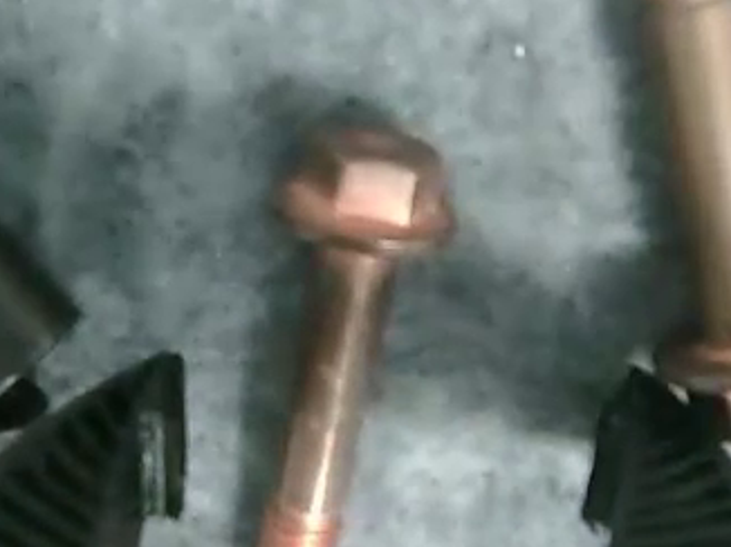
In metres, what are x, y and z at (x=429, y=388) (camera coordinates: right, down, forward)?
(0.008, 0.014, 0.125)

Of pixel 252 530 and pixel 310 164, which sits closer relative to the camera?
pixel 310 164

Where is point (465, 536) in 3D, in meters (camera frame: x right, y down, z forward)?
(0.012, 0.033, 0.131)

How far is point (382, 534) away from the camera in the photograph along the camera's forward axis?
13.2 cm

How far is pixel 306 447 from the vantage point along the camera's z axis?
120 millimetres

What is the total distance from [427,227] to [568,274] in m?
0.022

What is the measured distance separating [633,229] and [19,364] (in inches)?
2.81

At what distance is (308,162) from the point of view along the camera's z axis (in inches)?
4.27

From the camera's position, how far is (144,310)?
125mm

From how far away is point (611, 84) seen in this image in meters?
0.113

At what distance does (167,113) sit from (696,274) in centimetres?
6.2

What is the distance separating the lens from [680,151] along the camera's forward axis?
0.108 m

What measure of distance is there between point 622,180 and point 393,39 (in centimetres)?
3.0

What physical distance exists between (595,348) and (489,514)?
25 millimetres

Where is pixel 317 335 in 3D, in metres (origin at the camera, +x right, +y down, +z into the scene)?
(-0.005, 0.007, 0.115)

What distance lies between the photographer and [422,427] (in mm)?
127

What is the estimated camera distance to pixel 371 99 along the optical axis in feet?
0.379

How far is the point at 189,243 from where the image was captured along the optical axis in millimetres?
122

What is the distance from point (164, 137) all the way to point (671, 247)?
0.059 metres

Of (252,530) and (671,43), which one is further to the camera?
(252,530)
